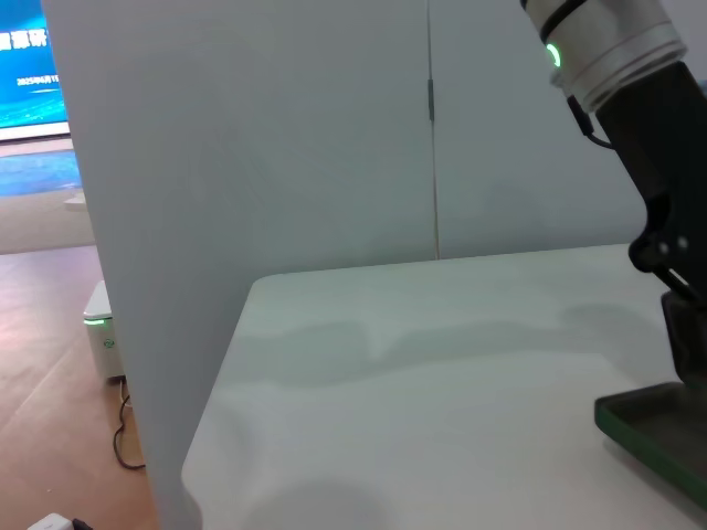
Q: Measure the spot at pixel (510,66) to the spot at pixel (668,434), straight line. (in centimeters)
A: Approximately 46.6 cm.
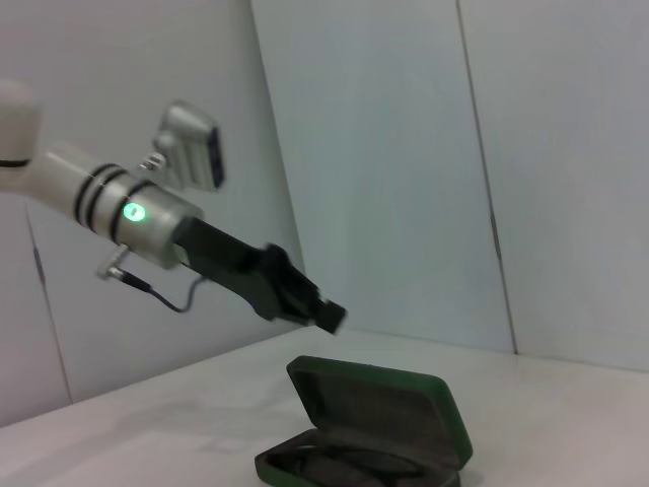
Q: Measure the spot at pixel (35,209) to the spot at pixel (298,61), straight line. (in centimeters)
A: Approximately 39.2 cm.
